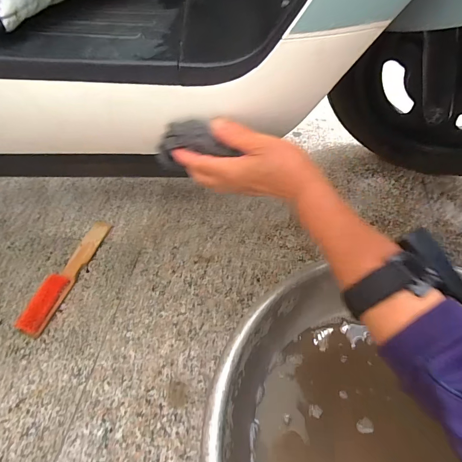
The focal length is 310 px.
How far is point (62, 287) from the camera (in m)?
0.50
